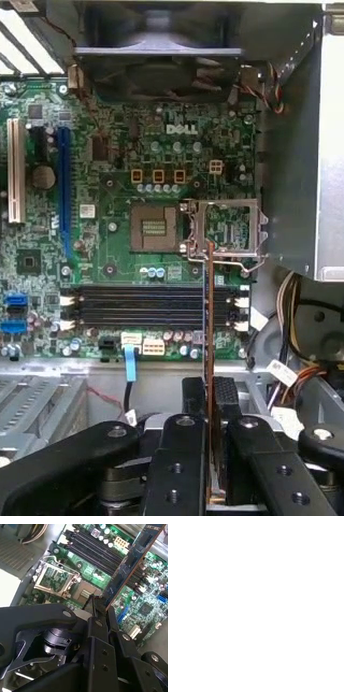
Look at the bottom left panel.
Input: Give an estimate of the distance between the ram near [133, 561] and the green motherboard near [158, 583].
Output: 24.4 cm
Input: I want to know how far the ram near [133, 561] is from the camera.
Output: 14.7 cm
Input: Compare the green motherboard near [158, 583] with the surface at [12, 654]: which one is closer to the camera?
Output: the surface at [12, 654]
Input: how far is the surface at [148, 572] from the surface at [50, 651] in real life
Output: 29.8 cm
